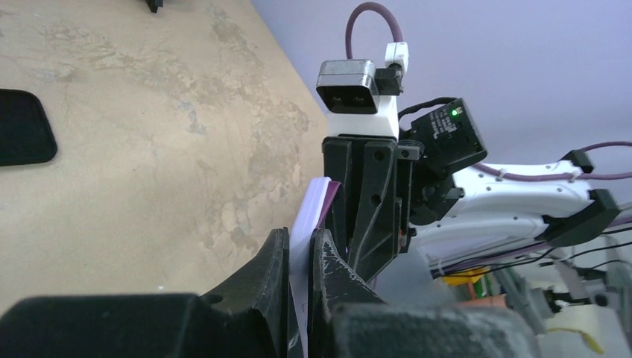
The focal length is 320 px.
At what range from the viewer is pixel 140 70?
1.415 ft

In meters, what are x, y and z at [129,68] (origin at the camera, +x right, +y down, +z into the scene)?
(-0.253, -0.149, 0.419)

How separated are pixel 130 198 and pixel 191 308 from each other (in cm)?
37.7

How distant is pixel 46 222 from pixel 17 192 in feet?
0.114

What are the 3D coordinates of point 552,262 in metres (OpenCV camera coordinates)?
(0.532, 0.185, 0.726)

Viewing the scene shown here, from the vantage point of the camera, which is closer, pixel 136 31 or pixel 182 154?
pixel 182 154

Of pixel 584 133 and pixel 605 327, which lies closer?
pixel 584 133

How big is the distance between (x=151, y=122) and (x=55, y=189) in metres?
0.140

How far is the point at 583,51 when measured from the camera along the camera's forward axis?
0.536m

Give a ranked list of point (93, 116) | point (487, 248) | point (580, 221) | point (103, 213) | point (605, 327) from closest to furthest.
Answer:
point (103, 213) < point (93, 116) < point (580, 221) < point (487, 248) < point (605, 327)

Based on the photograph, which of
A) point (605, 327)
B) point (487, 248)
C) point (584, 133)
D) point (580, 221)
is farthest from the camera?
point (605, 327)

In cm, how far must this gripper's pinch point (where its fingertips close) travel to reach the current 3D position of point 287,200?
39.6

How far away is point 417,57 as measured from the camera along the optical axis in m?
0.651

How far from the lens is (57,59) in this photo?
0.357 m

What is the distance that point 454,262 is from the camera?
78.3 centimetres

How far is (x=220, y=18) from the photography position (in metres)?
0.612

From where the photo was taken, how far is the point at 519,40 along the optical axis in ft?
1.861

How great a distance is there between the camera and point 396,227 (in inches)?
10.22

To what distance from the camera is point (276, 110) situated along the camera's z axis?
2.045 feet

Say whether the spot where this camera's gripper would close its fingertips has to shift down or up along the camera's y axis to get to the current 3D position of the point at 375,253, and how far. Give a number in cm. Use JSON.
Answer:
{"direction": "down", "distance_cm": 3.3}

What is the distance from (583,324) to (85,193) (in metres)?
2.419

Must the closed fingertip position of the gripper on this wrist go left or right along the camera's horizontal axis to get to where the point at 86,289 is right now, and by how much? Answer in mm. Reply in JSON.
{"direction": "left", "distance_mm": 208}

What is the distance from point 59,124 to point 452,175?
1.396ft

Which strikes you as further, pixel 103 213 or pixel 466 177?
pixel 466 177

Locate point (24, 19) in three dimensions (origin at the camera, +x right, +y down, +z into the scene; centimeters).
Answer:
(-32.5, -17.9, 35.0)

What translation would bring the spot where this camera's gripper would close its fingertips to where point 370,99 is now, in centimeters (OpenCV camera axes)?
(4.3, -8.4, 8.1)

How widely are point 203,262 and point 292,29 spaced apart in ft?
1.877
